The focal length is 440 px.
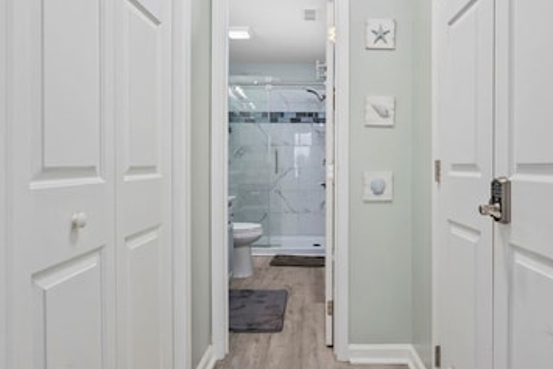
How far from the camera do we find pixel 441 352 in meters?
1.81

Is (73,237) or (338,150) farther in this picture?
(338,150)

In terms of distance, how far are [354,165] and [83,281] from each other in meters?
1.55

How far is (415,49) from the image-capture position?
226 centimetres

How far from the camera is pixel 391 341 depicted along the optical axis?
7.80 ft

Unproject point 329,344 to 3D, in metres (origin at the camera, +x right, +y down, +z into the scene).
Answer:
(0.31, 0.91, 2.52)

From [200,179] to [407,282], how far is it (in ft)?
4.07

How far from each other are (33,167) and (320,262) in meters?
3.98

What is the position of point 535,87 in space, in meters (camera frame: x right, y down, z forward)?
(0.66, -0.25, 1.06)

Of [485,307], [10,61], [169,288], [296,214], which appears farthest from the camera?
[296,214]

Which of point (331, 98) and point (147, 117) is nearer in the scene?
point (147, 117)

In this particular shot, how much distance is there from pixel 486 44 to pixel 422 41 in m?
0.79

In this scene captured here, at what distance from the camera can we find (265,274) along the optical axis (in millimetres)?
4297

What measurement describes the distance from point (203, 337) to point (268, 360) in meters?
0.40

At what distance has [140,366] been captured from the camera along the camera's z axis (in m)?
1.55

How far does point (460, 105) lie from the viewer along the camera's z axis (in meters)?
1.57

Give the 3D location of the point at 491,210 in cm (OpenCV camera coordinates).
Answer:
(64, 8, 124)

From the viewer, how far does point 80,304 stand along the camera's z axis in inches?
45.0

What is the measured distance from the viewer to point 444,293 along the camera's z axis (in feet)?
5.85

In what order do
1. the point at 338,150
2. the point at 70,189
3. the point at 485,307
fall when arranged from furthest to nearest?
1. the point at 338,150
2. the point at 485,307
3. the point at 70,189

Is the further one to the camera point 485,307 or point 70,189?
point 485,307

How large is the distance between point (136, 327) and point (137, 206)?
403 mm

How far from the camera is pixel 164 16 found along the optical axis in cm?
173
